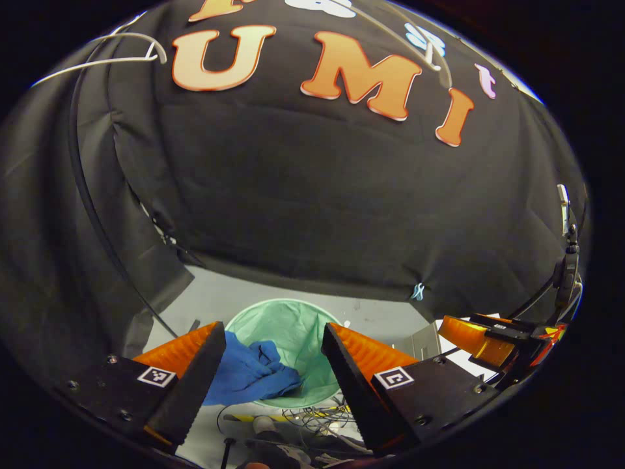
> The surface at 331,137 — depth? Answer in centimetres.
57.6 centimetres
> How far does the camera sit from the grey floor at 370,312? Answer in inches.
47.6 inches
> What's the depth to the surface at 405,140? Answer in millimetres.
535 millimetres
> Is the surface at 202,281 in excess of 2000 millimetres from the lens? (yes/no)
no
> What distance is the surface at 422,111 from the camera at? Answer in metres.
0.444 metres
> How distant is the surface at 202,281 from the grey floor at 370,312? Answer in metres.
1.054 metres
